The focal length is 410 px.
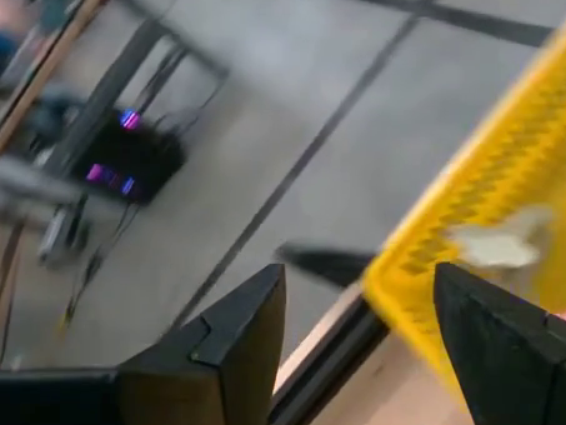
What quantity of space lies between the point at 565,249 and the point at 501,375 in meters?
0.142

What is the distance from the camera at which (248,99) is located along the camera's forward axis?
7.774 feet

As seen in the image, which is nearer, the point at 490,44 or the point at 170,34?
the point at 490,44

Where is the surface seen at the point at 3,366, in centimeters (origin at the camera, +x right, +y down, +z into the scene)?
(-221.2, 122.8, 347.3)

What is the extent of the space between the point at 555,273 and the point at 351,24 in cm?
200.3

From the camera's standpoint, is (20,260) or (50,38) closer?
(50,38)

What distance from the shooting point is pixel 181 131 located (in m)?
2.778

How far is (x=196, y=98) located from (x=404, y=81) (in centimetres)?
168.7

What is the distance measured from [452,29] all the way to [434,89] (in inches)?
10.46

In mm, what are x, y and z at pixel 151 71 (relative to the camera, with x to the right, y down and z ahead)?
(-860, -934, 2782)

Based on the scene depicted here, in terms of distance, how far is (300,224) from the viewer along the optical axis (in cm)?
163.5

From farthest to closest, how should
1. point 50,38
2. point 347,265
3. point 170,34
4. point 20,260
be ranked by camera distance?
point 20,260
point 170,34
point 50,38
point 347,265

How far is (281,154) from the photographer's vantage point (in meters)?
1.918

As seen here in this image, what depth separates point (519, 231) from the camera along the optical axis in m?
0.173

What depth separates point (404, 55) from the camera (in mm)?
1575

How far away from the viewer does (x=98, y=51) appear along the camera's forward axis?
2670mm

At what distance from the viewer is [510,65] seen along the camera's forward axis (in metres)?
1.200

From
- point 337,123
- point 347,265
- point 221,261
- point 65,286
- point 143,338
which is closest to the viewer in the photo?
point 347,265

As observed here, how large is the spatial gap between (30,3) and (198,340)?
117.14 inches

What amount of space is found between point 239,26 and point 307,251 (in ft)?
9.775

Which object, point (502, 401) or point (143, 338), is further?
point (143, 338)

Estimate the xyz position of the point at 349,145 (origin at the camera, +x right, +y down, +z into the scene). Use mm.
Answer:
(268, -268, 1603)

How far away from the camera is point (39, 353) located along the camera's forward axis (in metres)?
3.058
